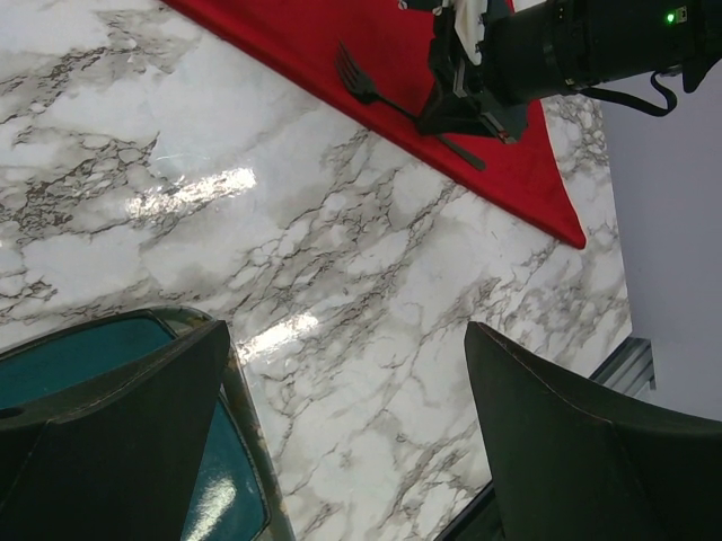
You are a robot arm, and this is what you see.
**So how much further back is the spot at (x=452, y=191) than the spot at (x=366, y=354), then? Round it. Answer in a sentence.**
From the camera, the spot at (x=452, y=191) is more distant than the spot at (x=366, y=354) by 6 centimeters.

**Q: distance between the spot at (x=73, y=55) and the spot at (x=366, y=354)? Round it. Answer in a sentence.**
The distance from the spot at (x=73, y=55) to the spot at (x=366, y=354) is 29 centimeters.

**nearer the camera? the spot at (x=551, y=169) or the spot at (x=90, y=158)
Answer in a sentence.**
From the camera's viewpoint, the closer of the spot at (x=551, y=169) and the spot at (x=90, y=158) is the spot at (x=90, y=158).

